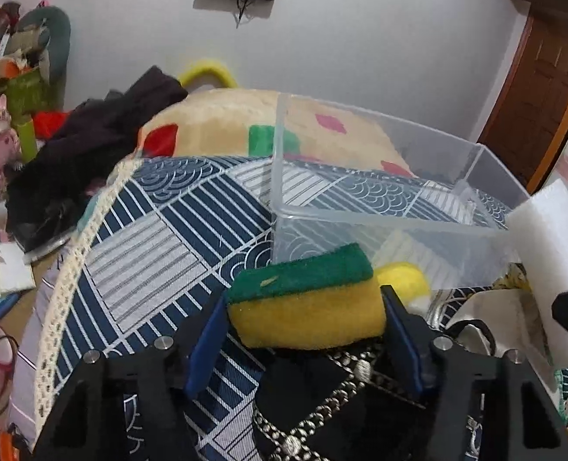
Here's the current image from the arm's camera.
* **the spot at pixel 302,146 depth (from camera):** 0.260 m
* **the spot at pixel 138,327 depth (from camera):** 0.133 m
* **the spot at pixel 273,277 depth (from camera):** 0.110 m
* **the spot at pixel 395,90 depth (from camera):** 1.479 m
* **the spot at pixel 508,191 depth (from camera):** 0.209 m
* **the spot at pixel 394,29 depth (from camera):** 1.172 m
